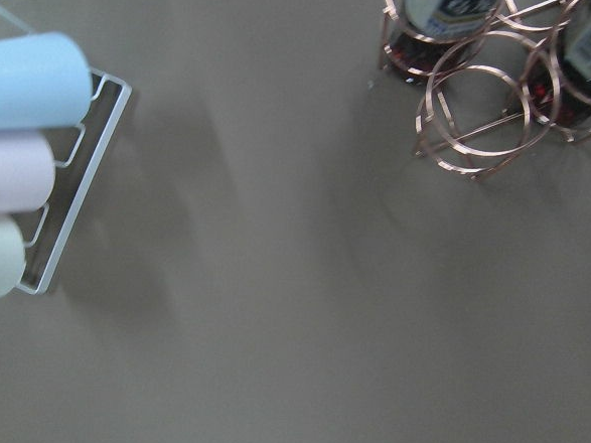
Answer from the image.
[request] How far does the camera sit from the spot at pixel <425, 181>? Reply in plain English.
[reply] About 42.2 cm from the camera.
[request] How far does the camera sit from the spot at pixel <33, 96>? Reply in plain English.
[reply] About 31.3 cm from the camera.
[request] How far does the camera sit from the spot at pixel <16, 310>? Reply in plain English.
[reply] About 46.8 cm from the camera.
